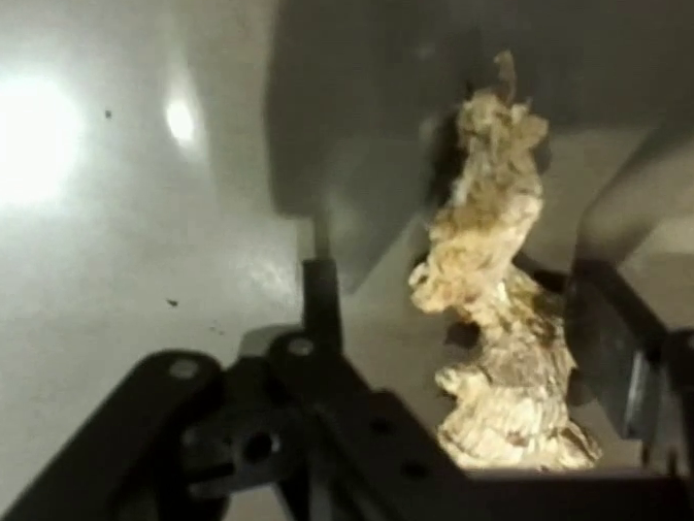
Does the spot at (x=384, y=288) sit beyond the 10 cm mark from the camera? yes
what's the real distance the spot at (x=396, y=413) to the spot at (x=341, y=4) 8.3 cm
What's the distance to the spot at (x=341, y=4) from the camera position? 14.5 cm
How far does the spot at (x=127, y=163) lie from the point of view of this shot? 15.7 cm
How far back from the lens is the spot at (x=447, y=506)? 8.2 cm
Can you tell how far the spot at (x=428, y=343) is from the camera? 19.0 cm
